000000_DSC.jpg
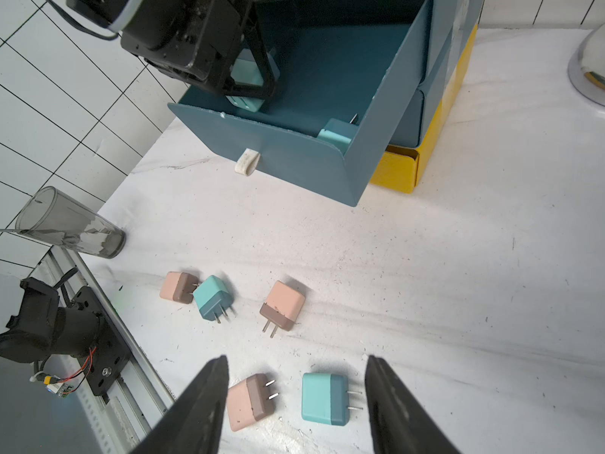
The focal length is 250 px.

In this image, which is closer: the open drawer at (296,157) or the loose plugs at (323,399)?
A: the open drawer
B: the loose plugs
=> A
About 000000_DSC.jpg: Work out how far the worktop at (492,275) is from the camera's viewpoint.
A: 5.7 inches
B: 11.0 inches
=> B
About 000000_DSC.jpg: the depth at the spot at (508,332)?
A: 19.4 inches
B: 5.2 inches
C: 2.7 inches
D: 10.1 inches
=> D
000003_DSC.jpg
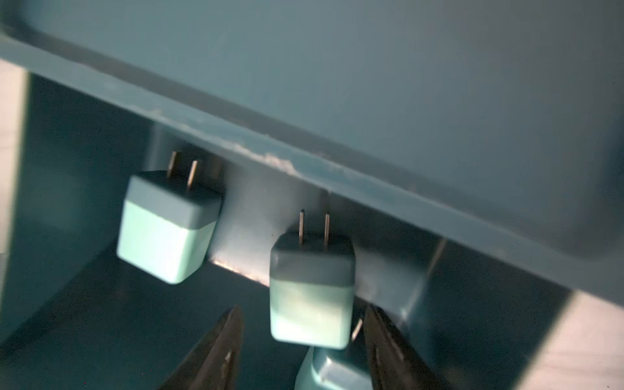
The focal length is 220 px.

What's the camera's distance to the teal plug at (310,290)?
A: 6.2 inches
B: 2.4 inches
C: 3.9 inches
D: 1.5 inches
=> C
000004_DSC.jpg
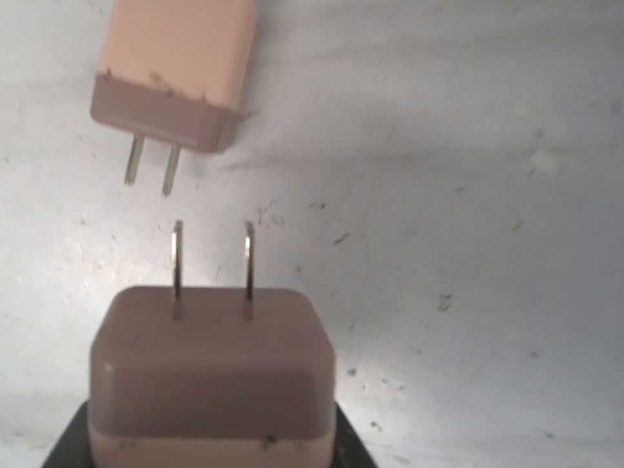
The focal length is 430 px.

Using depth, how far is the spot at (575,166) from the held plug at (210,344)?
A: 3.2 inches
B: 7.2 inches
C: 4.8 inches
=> C
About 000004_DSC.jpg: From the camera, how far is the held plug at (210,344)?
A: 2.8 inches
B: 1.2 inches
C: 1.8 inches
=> A
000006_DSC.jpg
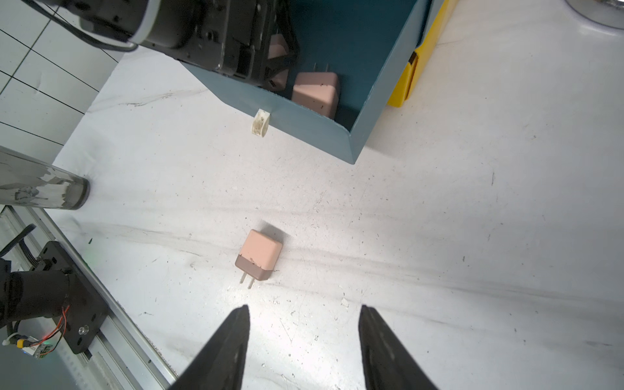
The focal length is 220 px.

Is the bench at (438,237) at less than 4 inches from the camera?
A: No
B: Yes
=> A
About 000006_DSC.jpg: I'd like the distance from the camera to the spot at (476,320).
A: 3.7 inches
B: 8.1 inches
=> B
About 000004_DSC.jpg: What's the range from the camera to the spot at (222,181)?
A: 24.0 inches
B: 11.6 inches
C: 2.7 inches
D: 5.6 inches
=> D
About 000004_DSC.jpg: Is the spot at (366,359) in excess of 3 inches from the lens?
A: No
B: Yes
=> B
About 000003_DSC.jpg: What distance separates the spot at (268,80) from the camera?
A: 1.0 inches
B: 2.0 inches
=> B
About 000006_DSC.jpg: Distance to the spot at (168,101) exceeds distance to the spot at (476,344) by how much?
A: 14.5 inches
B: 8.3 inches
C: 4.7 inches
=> B
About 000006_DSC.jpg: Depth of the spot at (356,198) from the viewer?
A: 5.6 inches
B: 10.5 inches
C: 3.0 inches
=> B
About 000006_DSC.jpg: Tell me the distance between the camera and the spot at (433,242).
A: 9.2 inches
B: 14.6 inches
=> A
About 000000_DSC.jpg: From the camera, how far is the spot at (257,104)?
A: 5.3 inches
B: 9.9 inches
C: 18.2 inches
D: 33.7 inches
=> B
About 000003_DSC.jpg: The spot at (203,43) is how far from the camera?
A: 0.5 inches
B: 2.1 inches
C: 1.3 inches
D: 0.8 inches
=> B
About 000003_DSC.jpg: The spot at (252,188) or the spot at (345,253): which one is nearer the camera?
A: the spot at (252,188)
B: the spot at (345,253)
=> B
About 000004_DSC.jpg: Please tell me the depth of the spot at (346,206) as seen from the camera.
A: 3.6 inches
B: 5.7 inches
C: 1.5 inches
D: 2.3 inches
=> B
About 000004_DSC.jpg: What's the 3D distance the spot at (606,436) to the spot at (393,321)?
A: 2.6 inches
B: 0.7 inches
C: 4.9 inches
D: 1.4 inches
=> A
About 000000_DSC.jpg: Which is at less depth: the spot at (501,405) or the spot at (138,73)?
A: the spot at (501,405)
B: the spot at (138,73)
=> A
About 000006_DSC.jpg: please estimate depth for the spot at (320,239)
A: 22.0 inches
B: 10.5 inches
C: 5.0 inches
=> B
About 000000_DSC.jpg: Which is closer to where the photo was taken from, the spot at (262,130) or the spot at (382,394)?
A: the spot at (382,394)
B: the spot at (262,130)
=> A
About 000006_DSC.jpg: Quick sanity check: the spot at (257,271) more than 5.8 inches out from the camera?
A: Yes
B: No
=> A
